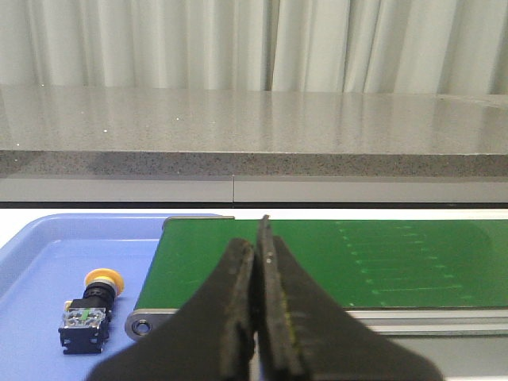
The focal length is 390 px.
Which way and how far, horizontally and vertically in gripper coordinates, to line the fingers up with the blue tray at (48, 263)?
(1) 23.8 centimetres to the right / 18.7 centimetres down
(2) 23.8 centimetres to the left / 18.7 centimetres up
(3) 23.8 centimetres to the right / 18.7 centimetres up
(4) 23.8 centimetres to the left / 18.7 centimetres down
4
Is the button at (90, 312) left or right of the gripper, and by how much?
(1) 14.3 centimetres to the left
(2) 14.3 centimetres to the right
1
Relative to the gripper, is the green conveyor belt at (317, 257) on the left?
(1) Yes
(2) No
2
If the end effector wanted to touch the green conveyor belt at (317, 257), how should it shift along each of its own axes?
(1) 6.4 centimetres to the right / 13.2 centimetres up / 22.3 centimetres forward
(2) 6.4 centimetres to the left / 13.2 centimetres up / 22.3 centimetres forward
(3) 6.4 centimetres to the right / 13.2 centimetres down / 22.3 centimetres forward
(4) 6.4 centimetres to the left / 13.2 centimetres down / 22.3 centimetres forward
3
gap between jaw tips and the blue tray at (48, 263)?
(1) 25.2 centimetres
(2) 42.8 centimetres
2
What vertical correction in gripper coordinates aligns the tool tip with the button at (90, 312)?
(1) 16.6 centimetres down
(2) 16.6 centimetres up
1
